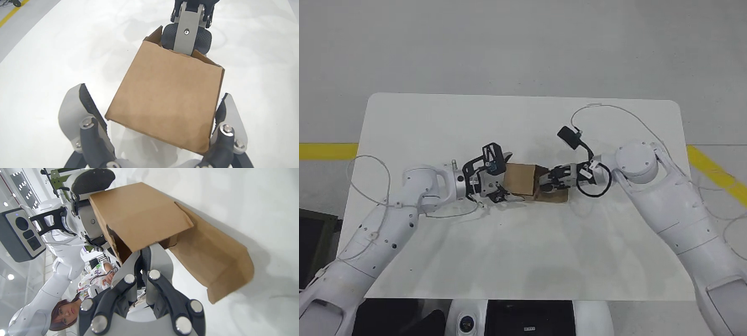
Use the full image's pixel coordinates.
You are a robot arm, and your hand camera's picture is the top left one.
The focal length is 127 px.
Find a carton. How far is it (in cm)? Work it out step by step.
Pixel: (167, 96)
Edges: (127, 71), (216, 106)
Span in the image = √((216 - 127)² + (106 - 71)²) = 96 px
Physical span ≈ 8.0 cm
Depth = focal length × physical span / span in the image = 127 × 8.0 / 96 = 10.6 cm
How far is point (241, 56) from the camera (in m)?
0.241
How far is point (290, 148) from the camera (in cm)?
17.0
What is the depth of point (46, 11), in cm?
119.0
